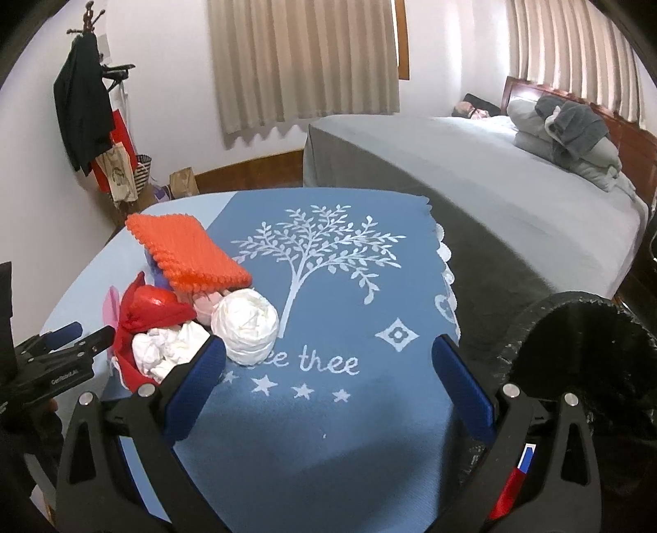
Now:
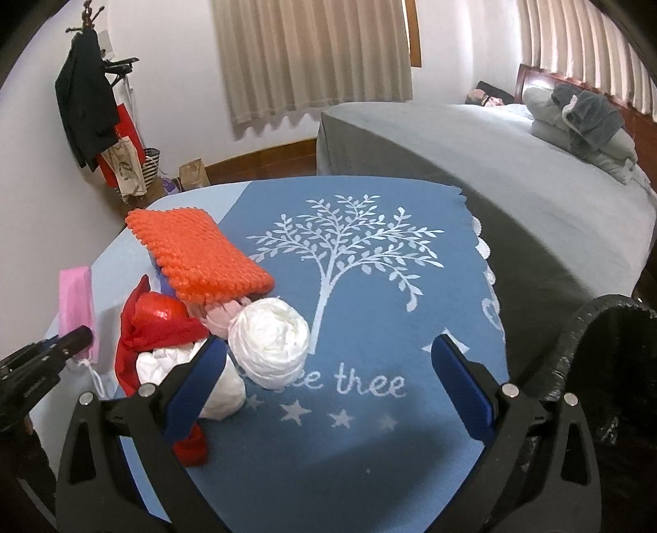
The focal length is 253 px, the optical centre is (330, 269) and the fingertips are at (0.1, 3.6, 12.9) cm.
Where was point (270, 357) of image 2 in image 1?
[244, 335]
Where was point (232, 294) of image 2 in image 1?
[215, 286]
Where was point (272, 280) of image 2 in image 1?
[250, 277]
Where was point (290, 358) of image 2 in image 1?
[260, 337]
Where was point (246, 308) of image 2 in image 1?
[226, 297]
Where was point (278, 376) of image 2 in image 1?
[250, 352]
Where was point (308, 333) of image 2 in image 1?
[276, 319]
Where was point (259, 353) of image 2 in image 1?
[235, 331]
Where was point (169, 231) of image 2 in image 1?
[164, 233]
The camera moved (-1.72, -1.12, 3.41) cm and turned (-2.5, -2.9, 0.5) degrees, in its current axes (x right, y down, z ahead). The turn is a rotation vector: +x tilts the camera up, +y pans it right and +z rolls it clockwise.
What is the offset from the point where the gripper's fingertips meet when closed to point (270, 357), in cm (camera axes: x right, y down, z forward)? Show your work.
Same point in image 1: (244, 335)
Lens distortion: small
Without the rotation = (244, 335) rotated by (2.5, 2.9, -0.5) degrees = (259, 323)
Shift in y = 323 − 357 = -34 px
Pixels from centre = 323 − 269 = 54 px
Depth = (focal length × move down − pixels from centre × move ahead) ÷ shift = (253 × (-1.12) − 54 × 3.41) ÷ (-34) = (-283.36 − 184.14) ÷ (-34) = -467.5 ÷ (-34) = 13.8 cm
Right of the camera ≈ -3.5 cm
Down from the camera ≈ 5.2 cm
Offset = (right, down, depth) − fingertips = (-3.5, 5.2, 13.8) − (0.1, 3.6, 12.9) = (-3.6, 1.6, 0.9) cm
Would the fingertips close on that exact spot? maybe
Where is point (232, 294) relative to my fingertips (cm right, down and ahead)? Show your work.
Same point in image 1: (215, 286)
Lens distortion: small
Without the rotation = (215, 286) rotated by (2.5, 2.9, -0.5) degrees = (230, 276)
Shift in y = 276 − 294 = -18 px
Pixels from centre = 276 − 269 = 7 px
Depth = (focal length × move down − pixels from centre × move ahead) ÷ shift = (253 × (-1.12) − 7 × 3.41) ÷ (-18) = (-283.36 − 23.87) ÷ (-18) = -307.23 ÷ (-18) = 17.1 cm
Right of the camera ≈ -7.0 cm
Down from the camera ≈ 1.8 cm
Offset = (right, down, depth) − fingertips = (-7.0, 1.8, 17.1) − (0.1, 3.6, 12.9) = (-7.1, -1.8, 4.2) cm
Would the fingertips close on that exact spot? no
